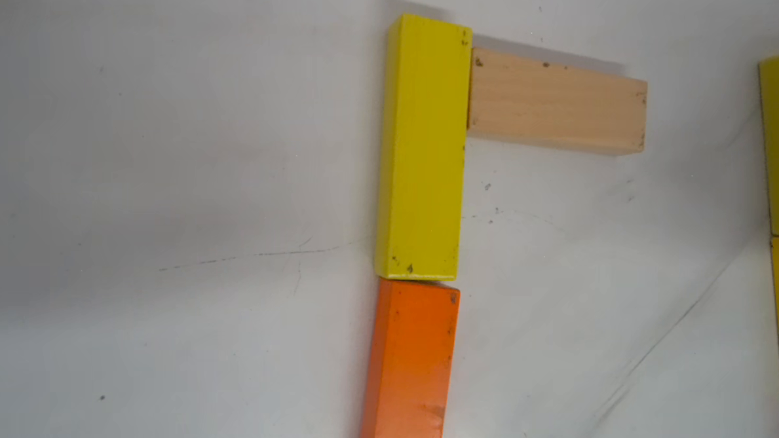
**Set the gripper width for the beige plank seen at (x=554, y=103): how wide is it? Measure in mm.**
The true width of the beige plank seen at (x=554, y=103) is 31 mm.

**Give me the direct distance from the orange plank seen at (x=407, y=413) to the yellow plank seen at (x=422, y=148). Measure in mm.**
The direct distance between the orange plank seen at (x=407, y=413) and the yellow plank seen at (x=422, y=148) works out to 90 mm.

